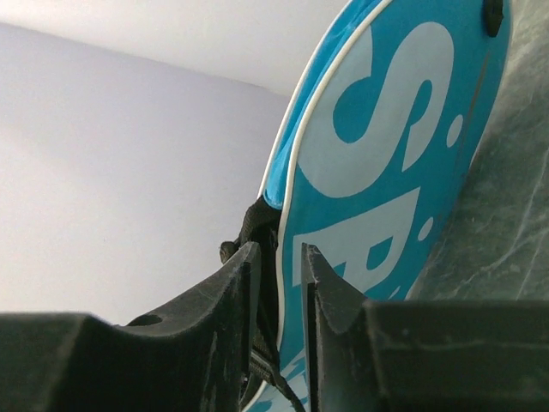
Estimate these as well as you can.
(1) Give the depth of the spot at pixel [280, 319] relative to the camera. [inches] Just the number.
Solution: 6.6
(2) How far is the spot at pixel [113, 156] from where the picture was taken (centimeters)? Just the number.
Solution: 90.0
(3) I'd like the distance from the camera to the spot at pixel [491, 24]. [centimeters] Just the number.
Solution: 20.3
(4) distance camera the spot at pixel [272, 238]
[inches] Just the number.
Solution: 6.4
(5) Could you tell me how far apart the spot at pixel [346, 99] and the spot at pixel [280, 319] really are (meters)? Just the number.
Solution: 0.102
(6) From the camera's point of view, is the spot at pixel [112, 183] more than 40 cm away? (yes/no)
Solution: Yes
